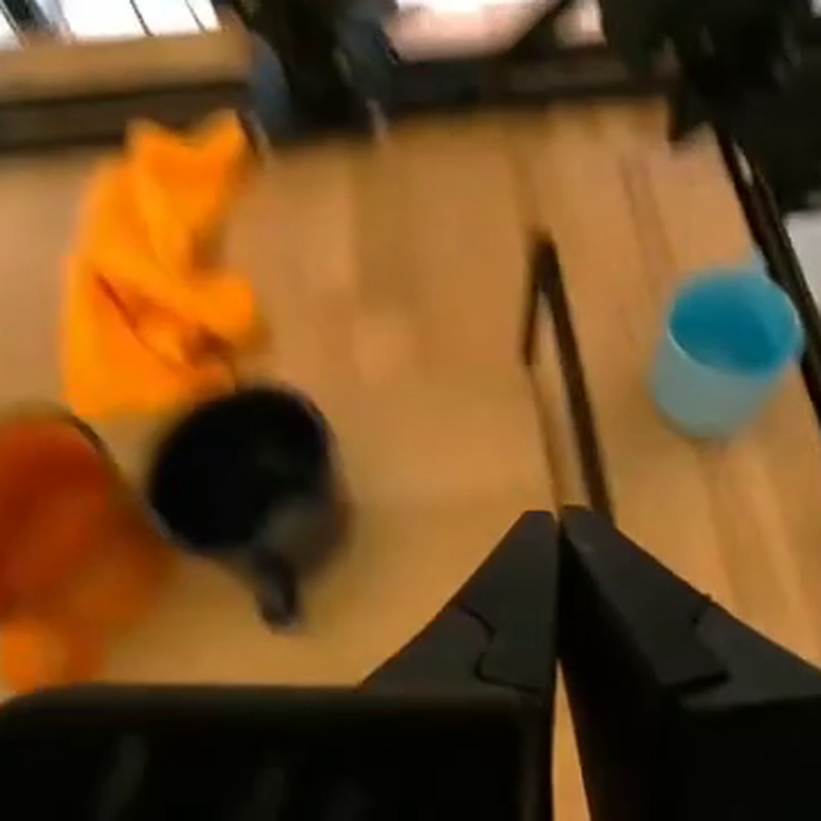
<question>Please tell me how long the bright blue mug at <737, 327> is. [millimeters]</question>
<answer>~114 millimeters</answer>
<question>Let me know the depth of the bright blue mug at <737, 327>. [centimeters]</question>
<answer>~50.0 centimeters</answer>
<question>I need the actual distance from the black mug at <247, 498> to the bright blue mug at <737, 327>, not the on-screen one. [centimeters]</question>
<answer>~33.5 centimeters</answer>
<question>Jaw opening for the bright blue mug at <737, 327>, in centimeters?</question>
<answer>~8.1 centimeters</answer>
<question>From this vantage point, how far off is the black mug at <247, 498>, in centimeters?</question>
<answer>~42.0 centimeters</answer>
